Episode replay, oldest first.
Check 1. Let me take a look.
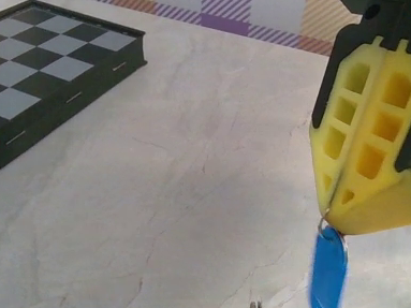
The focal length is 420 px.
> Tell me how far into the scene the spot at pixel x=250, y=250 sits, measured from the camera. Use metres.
about 0.340 m
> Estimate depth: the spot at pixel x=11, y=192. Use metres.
about 0.386 m
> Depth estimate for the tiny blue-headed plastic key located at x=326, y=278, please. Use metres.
about 0.144 m
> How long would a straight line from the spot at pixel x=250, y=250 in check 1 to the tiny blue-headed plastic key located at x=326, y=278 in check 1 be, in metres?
about 0.199 m
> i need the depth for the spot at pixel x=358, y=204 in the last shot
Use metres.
about 0.132 m
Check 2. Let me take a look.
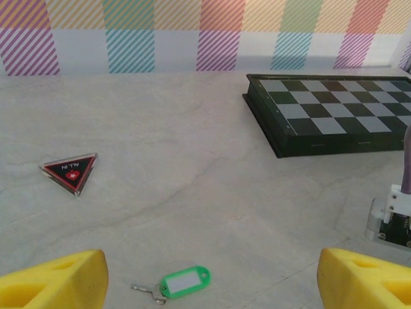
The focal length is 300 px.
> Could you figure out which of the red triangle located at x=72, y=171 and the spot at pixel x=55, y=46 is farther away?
the spot at pixel x=55, y=46
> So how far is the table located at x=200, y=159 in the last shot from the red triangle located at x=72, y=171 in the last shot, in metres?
about 0.161 m
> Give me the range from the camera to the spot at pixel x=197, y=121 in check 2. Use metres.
about 0.478 m
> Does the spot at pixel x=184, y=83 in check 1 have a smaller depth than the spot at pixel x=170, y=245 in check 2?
nope
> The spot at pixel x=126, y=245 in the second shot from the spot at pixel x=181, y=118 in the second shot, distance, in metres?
about 0.238 m
